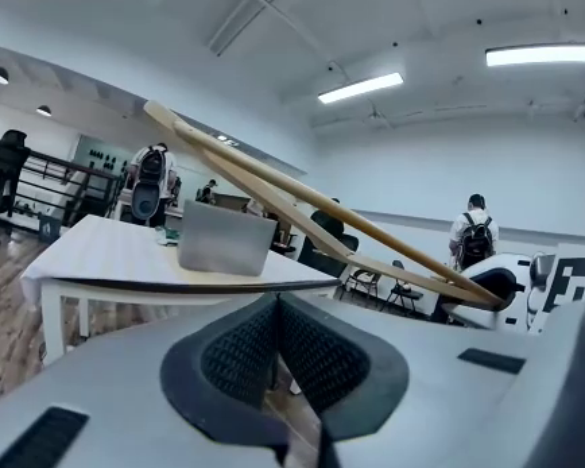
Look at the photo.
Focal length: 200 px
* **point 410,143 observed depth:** 329.2 cm
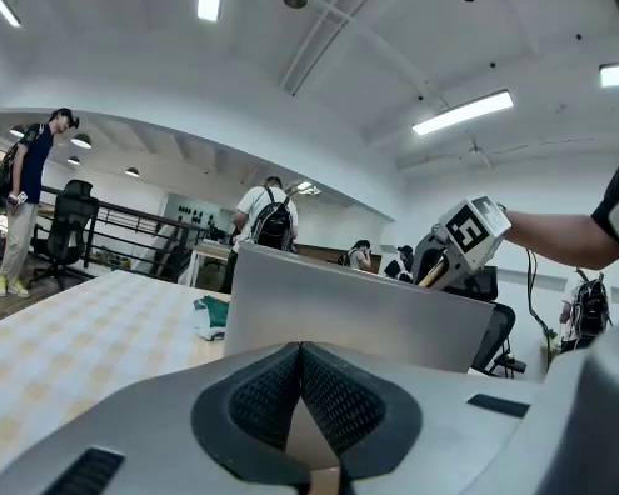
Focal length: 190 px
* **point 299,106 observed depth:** 273.7 cm
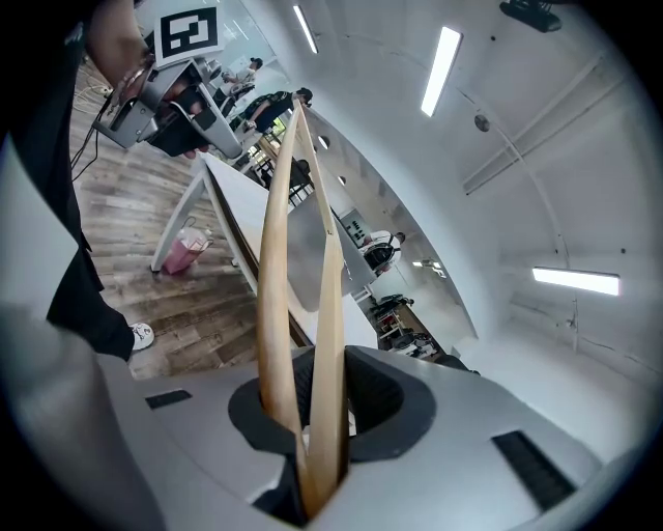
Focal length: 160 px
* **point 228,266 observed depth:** 130.6 cm
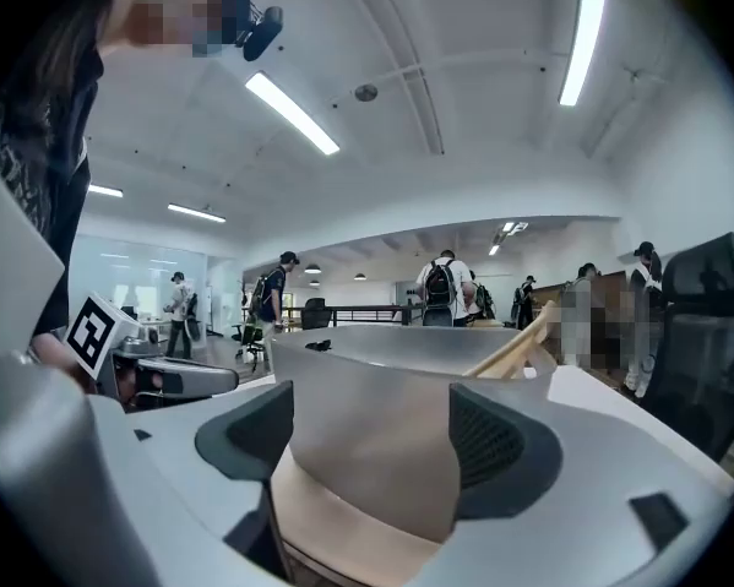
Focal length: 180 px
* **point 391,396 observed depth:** 14.1 cm
